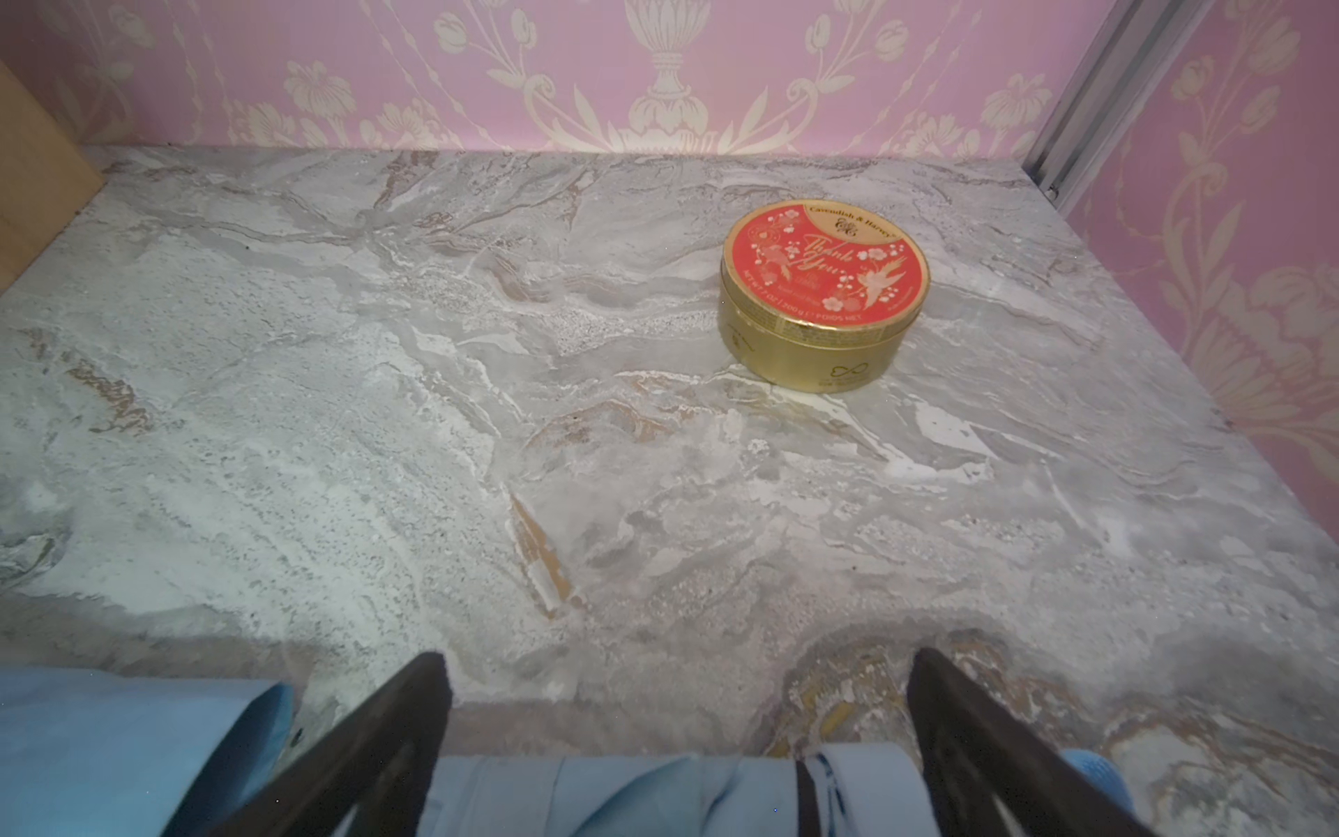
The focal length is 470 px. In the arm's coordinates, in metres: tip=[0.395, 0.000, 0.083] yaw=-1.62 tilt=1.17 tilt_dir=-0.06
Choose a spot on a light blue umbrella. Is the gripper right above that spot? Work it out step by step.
Light blue umbrella: at (653, 794)
Spot straight below the gripper: (668, 735)
Error right in the image ≈ -0.004 m
Error up in the image ≈ -0.016 m
Image right, in the arm's axes = (cos(yaw), sin(yaw)) = (cos(-1.62), sin(-1.62)) = (-0.049, -0.999)
Image up, in the arm's axes = (-sin(yaw), cos(yaw)) = (0.999, -0.049)
Move = error right × image right + error up × image up = -0.004 × (-0.049, -0.999) + (-0.016) × (0.999, -0.049) = (-0.016, 0.005) m
Goal = tip + move = (0.395, 0.000) + (-0.016, 0.005) = (0.379, 0.005) m
Distance to move = √((-0.016)² + 0.005²) = 0.017 m
Lined up (within 0.02 m)? 0.017 < 0.02, so yes
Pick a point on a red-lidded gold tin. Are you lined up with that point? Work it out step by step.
Red-lidded gold tin: at (821, 290)
Spot straight below the gripper: (668, 735)
Error right in the image ≈ 0.067 m
Error up in the image ≈ 0.155 m
Image right, in the arm's axes = (cos(yaw), sin(yaw)) = (cos(-1.62), sin(-1.62)) = (-0.049, -0.999)
Image up, in the arm's axes = (-sin(yaw), cos(yaw)) = (0.999, -0.049)
Move = error right × image right + error up × image up = 0.067 × (-0.049, -0.999) + 0.155 × (0.999, -0.049) = (0.152, -0.075) m
Goal = tip + move = (0.395, 0.000) + (0.152, -0.075) = (0.547, -0.075) m
Distance to move = √(0.152² + (-0.075)²) = 0.169 m
Lined up (within 0.02 m)? 0.169 ≥ 0.02, so no
